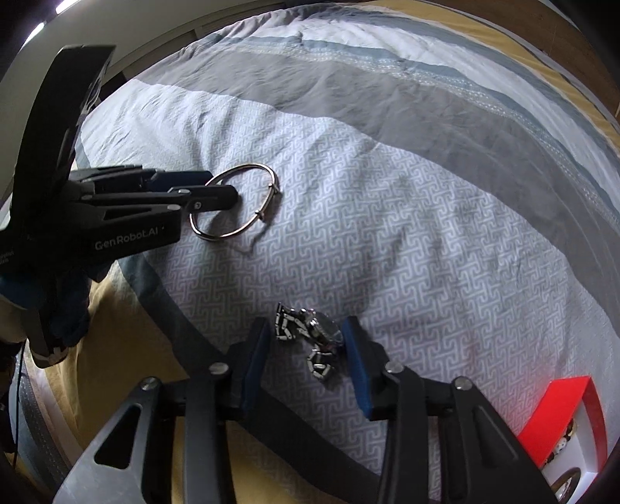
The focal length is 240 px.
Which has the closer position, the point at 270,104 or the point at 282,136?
the point at 282,136

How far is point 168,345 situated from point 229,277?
58mm

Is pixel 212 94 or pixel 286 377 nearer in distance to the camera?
pixel 286 377

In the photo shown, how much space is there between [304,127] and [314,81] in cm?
11.0

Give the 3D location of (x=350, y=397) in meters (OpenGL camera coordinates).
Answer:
(0.020, -0.063, -0.095)

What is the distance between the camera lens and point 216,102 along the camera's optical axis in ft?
0.707

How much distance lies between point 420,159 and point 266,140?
0.118 meters

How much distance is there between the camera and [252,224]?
0.139 meters

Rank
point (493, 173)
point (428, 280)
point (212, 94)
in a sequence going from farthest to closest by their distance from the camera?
1. point (212, 94)
2. point (493, 173)
3. point (428, 280)

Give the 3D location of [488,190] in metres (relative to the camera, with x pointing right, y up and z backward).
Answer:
(0.128, 0.049, -0.126)

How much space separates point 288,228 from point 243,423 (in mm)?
109

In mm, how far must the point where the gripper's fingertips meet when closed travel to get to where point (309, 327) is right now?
23

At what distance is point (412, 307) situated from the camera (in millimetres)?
107

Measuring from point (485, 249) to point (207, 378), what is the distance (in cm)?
15.3

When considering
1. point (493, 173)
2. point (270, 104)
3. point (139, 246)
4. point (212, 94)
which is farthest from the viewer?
point (212, 94)

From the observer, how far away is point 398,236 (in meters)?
0.122

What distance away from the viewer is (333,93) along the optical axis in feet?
0.648

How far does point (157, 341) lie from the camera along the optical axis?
0.120 metres

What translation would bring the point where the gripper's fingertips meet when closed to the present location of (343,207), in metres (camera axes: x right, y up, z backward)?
(0.020, 0.067, -0.004)

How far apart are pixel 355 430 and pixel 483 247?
0.399ft

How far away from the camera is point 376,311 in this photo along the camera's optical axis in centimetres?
10.9

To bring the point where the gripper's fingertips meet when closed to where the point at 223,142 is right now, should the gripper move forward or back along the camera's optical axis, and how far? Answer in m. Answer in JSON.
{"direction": "forward", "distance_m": 0.049}

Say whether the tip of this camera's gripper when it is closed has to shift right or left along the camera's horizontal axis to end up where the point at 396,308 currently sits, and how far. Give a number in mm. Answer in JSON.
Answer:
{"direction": "right", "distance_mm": 43}

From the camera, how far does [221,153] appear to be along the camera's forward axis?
0.564ft

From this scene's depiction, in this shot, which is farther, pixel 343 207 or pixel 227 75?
pixel 227 75

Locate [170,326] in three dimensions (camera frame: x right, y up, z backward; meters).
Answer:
(-0.082, -0.039, -0.122)

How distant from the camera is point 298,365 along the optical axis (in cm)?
10.6
